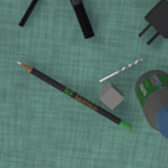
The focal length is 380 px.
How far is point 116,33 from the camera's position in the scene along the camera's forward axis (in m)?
0.404

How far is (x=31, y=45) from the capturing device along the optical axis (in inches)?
15.93

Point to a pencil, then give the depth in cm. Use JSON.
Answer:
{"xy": [76, 96], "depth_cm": 42.0}

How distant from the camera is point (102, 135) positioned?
17.53 inches

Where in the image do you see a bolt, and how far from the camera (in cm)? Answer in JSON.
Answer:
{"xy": [76, 1], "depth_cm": 37.5}

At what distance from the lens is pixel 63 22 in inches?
15.64

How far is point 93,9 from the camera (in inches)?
15.50

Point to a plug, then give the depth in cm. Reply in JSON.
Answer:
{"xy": [163, 20], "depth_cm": 38.3}

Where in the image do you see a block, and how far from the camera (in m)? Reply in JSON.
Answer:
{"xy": [111, 95], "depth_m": 0.408}

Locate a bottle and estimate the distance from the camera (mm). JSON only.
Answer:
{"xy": [164, 104], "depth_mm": 352}
